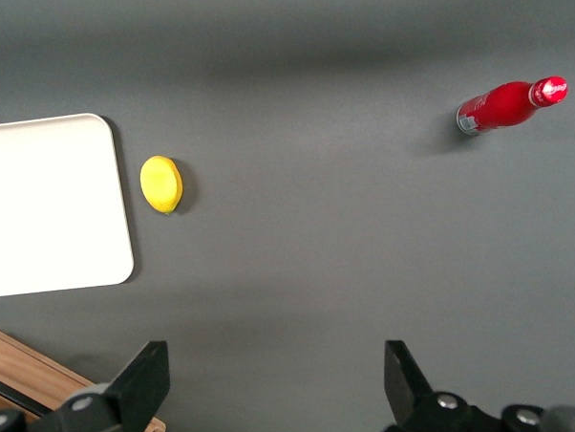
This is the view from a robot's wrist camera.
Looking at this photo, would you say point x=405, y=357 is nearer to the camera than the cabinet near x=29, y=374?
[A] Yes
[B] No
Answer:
[A] Yes
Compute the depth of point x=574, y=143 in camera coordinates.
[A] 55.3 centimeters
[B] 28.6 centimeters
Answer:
[A] 55.3 centimeters
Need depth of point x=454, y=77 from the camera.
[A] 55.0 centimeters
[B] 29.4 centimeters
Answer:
[A] 55.0 centimeters
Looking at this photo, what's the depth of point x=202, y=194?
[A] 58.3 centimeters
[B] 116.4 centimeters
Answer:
[A] 58.3 centimeters
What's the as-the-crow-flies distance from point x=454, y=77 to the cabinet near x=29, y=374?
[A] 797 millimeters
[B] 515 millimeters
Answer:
[A] 797 millimeters
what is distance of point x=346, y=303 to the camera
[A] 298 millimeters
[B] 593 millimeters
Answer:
[B] 593 millimeters
